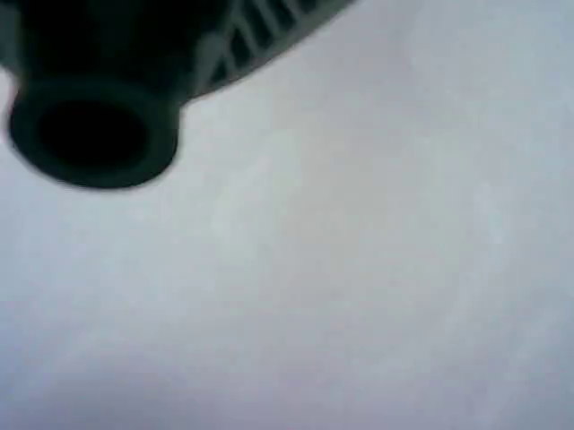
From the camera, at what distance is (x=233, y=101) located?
0.613ft

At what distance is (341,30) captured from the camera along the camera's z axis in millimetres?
175

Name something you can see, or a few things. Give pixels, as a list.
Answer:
- black tubular plastic sleeve [94, 134]
